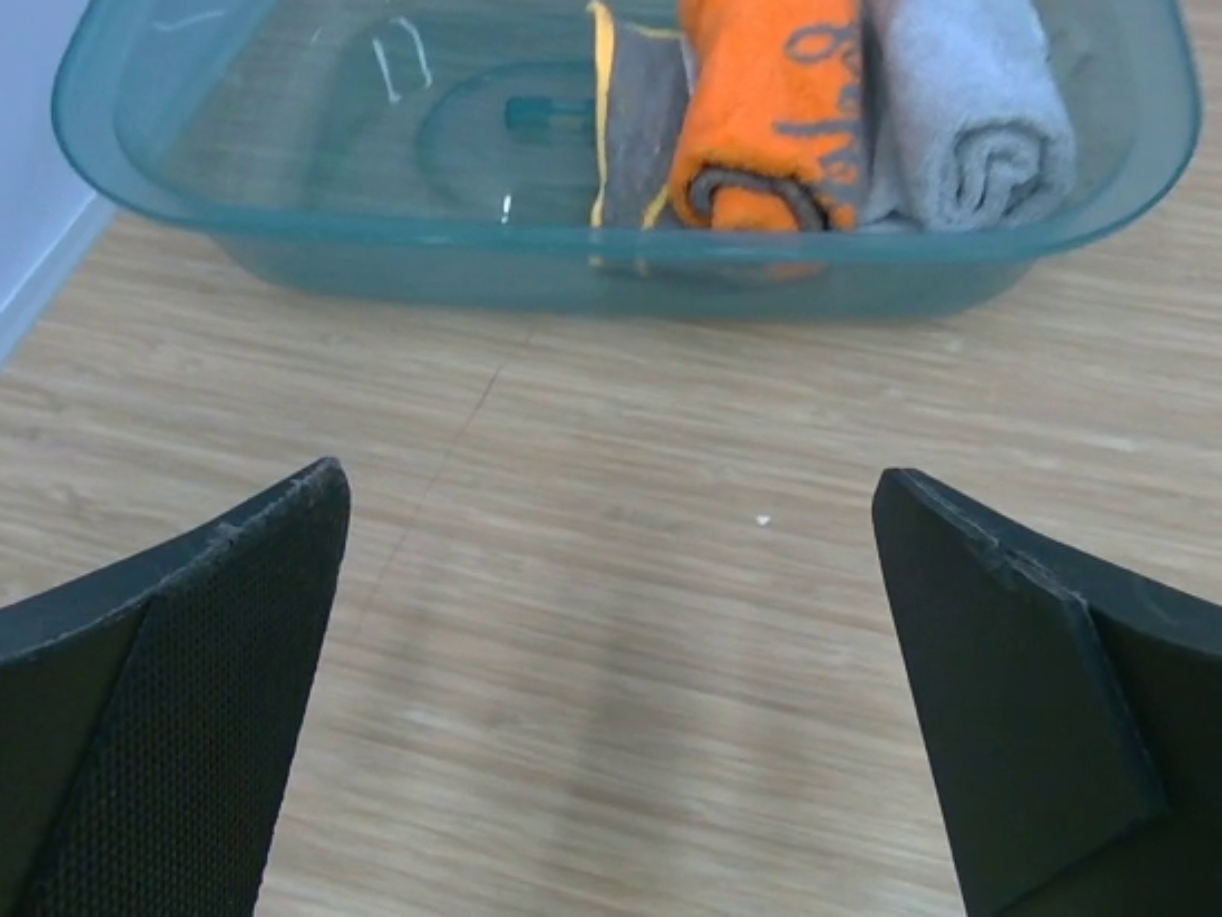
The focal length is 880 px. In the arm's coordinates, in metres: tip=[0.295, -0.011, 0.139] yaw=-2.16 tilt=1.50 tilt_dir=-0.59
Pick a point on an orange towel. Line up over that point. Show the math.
Orange towel: pixel (770, 152)
Spot straight below the gripper: (640, 696)
Offset right in the image ≈ 0.044 m
Offset up in the image ≈ 0.147 m
Image right, in the arm's axes = (cos(yaw), sin(yaw)) = (cos(-2.16), sin(-2.16)) = (-0.556, -0.831)
Image up, in the arm's axes = (-sin(yaw), cos(yaw)) = (0.831, -0.556)
Move = offset right · image right + offset up · image up = 0.044 · (-0.556, -0.831) + 0.147 · (0.831, -0.556) = (0.098, -0.118) m
New position = tip + move = (0.295, -0.011) + (0.098, -0.118) = (0.393, -0.129) m
Length of the move = √(0.098² + (-0.118)²) = 0.153 m
Lined up to begin with (within 0.02 m)? 0.153 ≥ 0.02, so no
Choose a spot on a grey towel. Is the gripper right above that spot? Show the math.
Grey towel: pixel (975, 152)
Spot straight below the gripper: (640, 696)
Offset right in the image ≈ 0.112 m
Offset up in the image ≈ 0.153 m
Image right, in the arm's axes = (cos(yaw), sin(yaw)) = (cos(-2.16), sin(-2.16)) = (-0.556, -0.831)
Image up, in the arm's axes = (-sin(yaw), cos(yaw)) = (0.831, -0.556)
Move = offset right · image right + offset up · image up = 0.112 · (-0.556, -0.831) + 0.153 · (0.831, -0.556) = (0.065, -0.178) m
New position = tip + move = (0.295, -0.011) + (0.065, -0.178) = (0.360, -0.189) m
Length of the move = √(0.065² + (-0.178)²) = 0.189 m
Lined up (within 0.02 m)? 0.189 ≥ 0.02, so no
